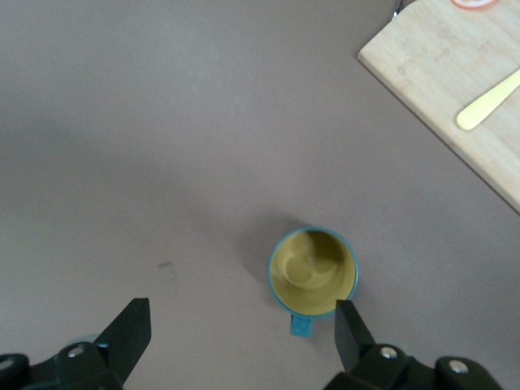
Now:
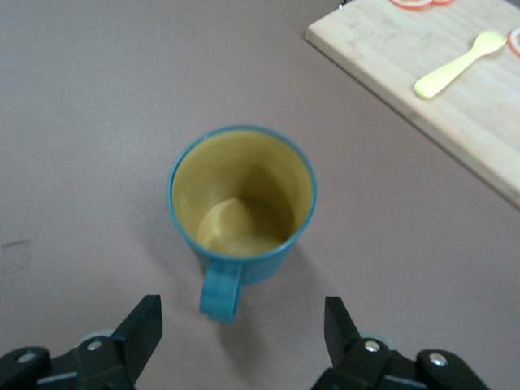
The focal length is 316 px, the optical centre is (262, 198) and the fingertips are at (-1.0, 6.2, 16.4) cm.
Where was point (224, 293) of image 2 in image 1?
[303, 327]
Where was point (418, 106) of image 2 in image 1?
[457, 137]
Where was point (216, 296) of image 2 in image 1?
[299, 328]
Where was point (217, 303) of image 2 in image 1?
[300, 331]
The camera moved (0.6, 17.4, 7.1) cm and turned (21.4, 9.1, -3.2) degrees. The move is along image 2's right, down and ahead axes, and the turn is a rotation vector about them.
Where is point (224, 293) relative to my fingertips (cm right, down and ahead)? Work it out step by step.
Same point in image 1: (303, 327)
Lens distortion: small
Corrected for the turn = (303, 327) rotated by (-21.4, -9.1, 3.2) degrees = (243, 499)
Shift in y = 499 − 293 = 206 px
Pixels from centre = 499 − 198 = 301 px
Depth = (focal length × move down − pixels from centre × move ahead) ÷ shift = (316 × 17.4 − 301 × 7.1) ÷ 206 = (5498.4 − 2137.1) ÷ 206 = 3361.3 ÷ 206 = 16.3 cm
Right of the camera = (x − centre x) × depth ÷ focal length = (224 − 262) × 16.3 ÷ 316 = -2.0 cm
Down from the camera = (y − centre y) × depth ÷ focal length = (293 − 198) × 16.3 ÷ 316 = 4.9 cm
Offset = (right, down, depth) − fingertips = (-2.0, 4.9, 16.3) − (-1.0, 6.2, 16.4) = (-1.0, -1.3, -0.1) cm
Would the fingertips close on that exact spot? maybe
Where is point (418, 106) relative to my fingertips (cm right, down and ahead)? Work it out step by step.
Same point in image 1: (457, 137)
Lens distortion: small
Corrected for the turn = (457, 137) rotated by (-21.4, -9.1, 3.2) degrees = (393, 266)
Shift in y = 266 − 106 = 160 px
Pixels from centre = 266 − 198 = 68 px
Depth = (focal length × move down − pixels from centre × move ahead) ÷ shift = (316 × 17.4 − 68 × 7.1) ÷ 160 = (5498.4 − 482.8) ÷ 160 = 5015.6 ÷ 160 = 31.3 cm
Right of the camera ≈ 15.6 cm
Down from the camera ≈ -9.3 cm
Offset = (right, down, depth) − fingertips = (15.6, -9.3, 31.3) − (-1.0, 6.2, 16.4) = (16.6, -15.5, 14.9) cm
Would the fingertips close on that exact spot? no
